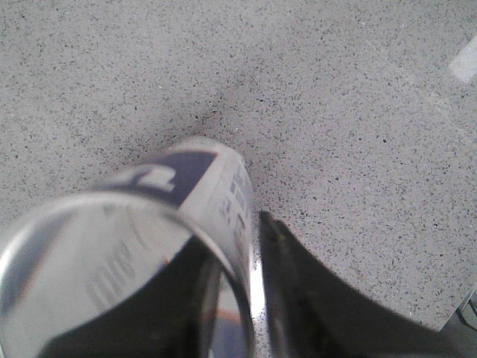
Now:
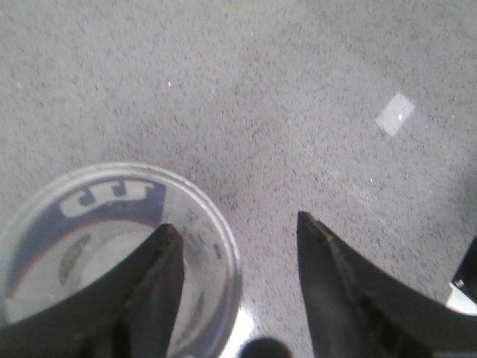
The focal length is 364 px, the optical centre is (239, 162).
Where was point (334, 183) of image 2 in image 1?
[409, 89]
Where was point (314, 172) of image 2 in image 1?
[388, 77]
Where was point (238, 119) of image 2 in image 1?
[307, 19]
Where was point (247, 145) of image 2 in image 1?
[316, 46]
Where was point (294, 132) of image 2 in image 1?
[368, 34]
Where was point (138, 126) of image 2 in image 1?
[205, 25]
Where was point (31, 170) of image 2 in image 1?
[106, 64]
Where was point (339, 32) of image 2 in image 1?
out of view
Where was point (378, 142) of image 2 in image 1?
[463, 47]
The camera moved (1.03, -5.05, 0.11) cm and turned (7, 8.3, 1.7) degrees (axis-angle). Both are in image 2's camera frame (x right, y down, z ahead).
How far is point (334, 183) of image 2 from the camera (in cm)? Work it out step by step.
In image 1: (409, 89)
Lens distortion: small
Without the rotation = (409, 89) rotated by (-7, -8.3, -1.7) degrees = (345, 133)
Parallax in y = 133 − 183 = -50 px
Pixels from centre = 133 − 162 = -29 px
Depth = (focal length × move down − pixels from centre × move ahead) ÷ parallax = (364 × (-5.05) − (-29) × 0.11) ÷ (-50) = (-1838.2 − (-3.19)) ÷ (-50) = -1835.01 ÷ (-50) = 36.7 cm
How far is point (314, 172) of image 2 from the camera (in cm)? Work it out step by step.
In image 1: (388, 77)
Lens distortion: small
Without the rotation = (388, 77) rotated by (-7, -8.3, -1.7) degrees = (325, 122)
Parallax in y = 122 − 172 = -50 px
Pixels from centre = 122 − 162 = -40 px
Depth = (focal length × move down − pixels from centre × move ahead) ÷ parallax = (364 × (-5.05) − (-40) × 0.11) ÷ (-50) = (-1838.2 − (-4.4)) ÷ (-50) = -1833.8 ÷ (-50) = 36.7 cm
